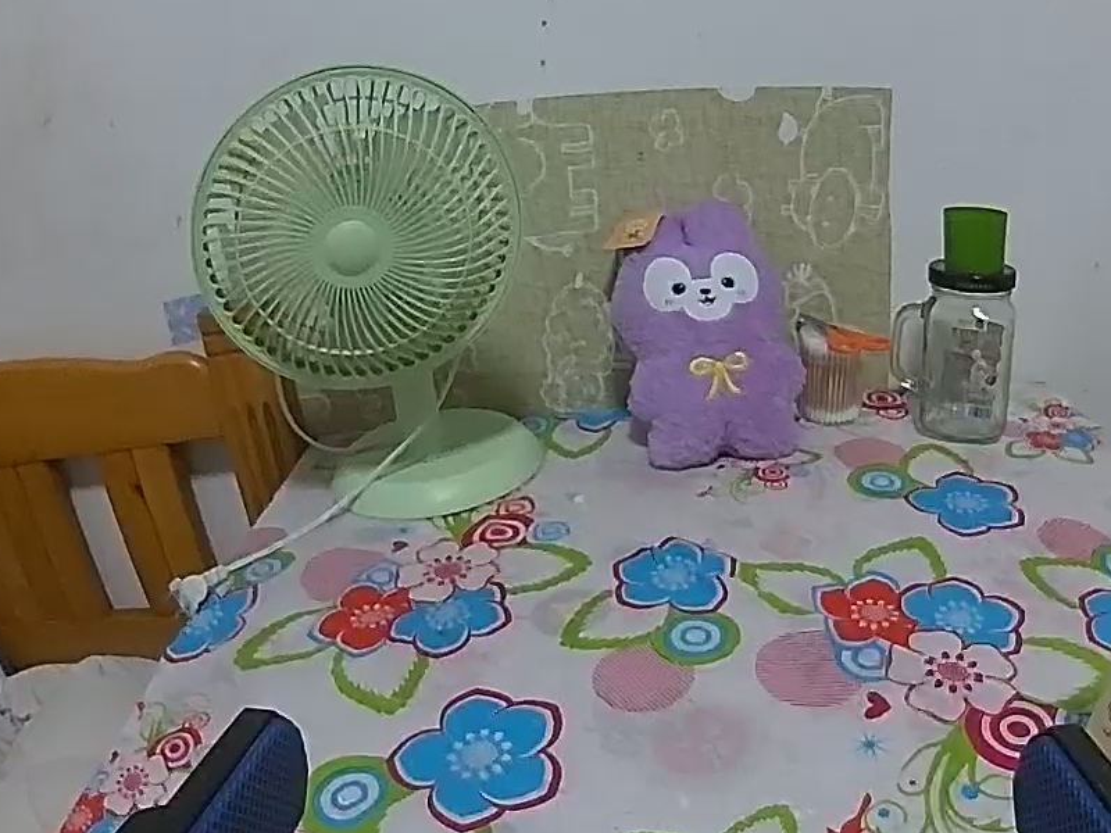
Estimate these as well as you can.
(1) If the green desk fan tows the green lid behind it, which way is the pair heading in the image, left or right?
Solution: Left.
(2) If we keep only the pixel columns to the right of the green lid's center, is the purple plush toy's center kept?
Solution: No.
(3) Is this statement true or false: the green desk fan is not to the left of the purple plush toy?
Solution: False.
